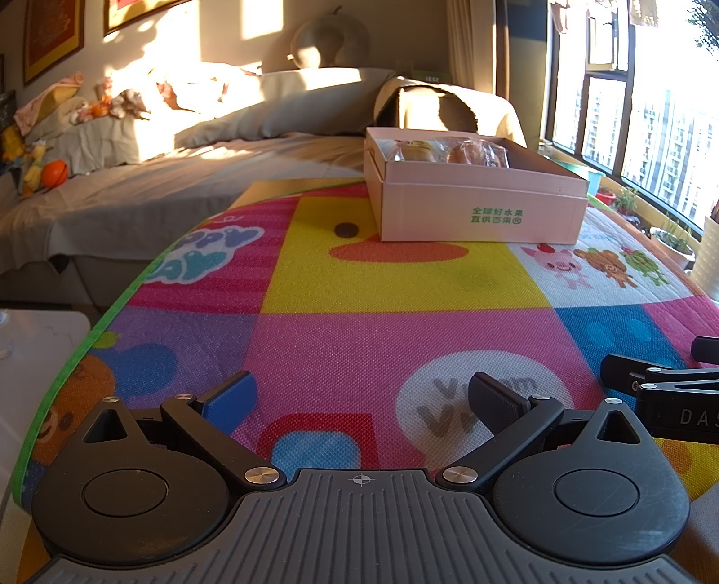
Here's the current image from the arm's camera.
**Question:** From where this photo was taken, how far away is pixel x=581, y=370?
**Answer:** Pixel x=581, y=370 is at a depth of 0.156 metres.

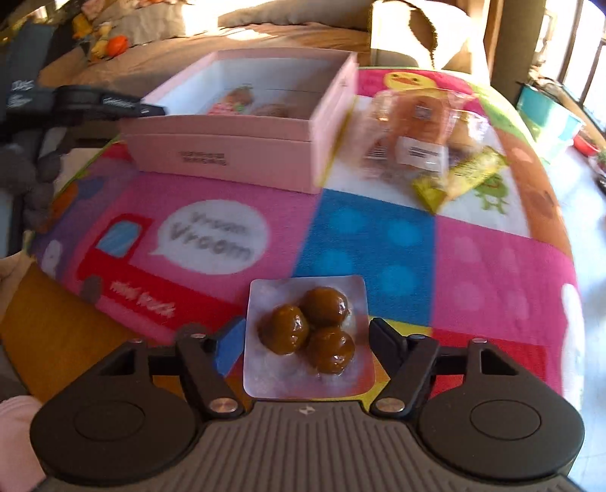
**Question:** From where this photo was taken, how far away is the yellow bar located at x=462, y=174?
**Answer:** The yellow bar located at x=462, y=174 is at a depth of 0.217 metres.

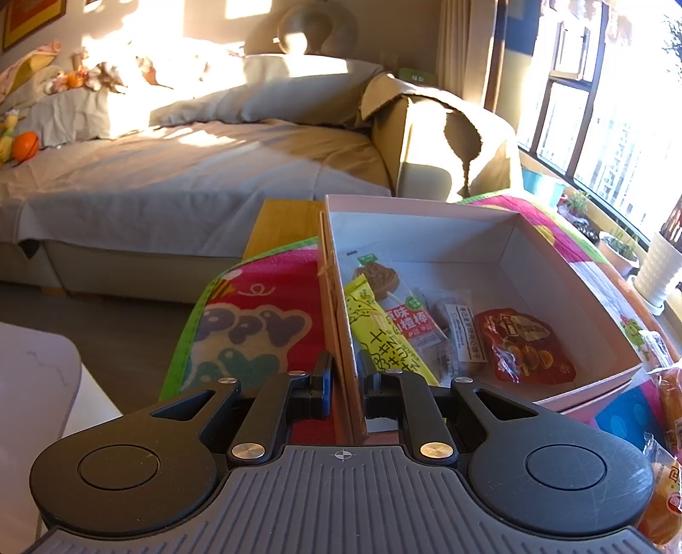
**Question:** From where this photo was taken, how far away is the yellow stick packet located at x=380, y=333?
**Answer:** The yellow stick packet located at x=380, y=333 is at a depth of 0.204 metres.

